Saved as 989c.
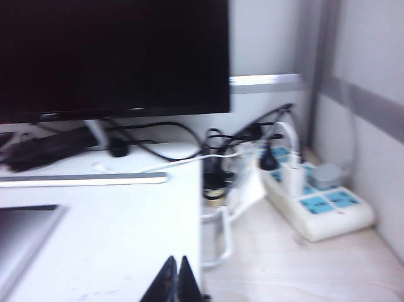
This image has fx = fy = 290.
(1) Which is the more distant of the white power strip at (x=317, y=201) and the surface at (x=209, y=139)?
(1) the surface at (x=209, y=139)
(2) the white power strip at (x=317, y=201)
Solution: 1
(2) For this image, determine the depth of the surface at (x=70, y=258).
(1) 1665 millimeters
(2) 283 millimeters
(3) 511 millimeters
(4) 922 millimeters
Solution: 2
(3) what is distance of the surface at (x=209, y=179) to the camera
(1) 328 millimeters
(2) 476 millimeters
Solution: 2
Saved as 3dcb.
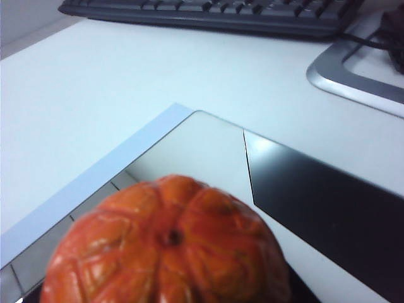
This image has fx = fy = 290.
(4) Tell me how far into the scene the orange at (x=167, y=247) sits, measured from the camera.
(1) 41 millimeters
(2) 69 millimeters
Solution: 2
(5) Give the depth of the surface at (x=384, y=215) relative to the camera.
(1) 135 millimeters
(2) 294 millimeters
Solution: 1
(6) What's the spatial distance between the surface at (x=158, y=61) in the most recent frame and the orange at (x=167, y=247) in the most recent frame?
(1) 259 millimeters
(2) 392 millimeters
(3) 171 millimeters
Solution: 1
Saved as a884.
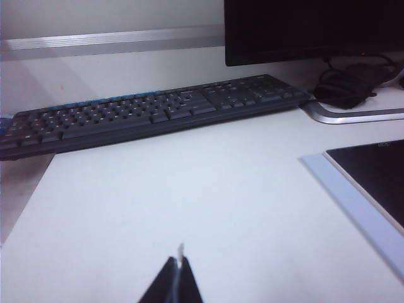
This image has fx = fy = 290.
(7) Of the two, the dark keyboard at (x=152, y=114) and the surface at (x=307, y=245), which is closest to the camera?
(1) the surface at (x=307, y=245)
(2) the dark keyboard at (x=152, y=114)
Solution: 1
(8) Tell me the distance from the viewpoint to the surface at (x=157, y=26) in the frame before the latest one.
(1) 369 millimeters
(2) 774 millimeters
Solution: 1
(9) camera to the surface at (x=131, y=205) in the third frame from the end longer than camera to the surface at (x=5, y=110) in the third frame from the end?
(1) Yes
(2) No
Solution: 2
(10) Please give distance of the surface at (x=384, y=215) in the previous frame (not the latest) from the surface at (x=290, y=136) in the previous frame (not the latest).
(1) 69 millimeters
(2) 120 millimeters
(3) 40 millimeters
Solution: 1
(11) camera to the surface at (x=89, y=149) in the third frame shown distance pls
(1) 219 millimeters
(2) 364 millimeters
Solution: 2
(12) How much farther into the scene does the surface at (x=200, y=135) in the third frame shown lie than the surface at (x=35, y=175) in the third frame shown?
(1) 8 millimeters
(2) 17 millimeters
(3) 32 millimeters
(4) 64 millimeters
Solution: 4
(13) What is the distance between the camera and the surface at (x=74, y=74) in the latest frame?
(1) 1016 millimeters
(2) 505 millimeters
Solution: 2
